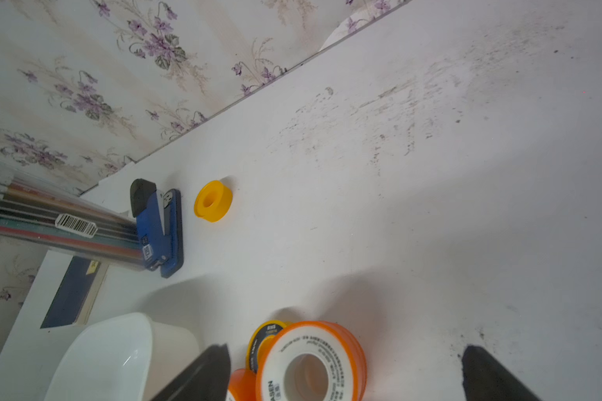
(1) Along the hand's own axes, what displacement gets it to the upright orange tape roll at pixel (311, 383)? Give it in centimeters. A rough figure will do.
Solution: Shift 2 centimeters left, 12 centimeters down and 7 centimeters forward.
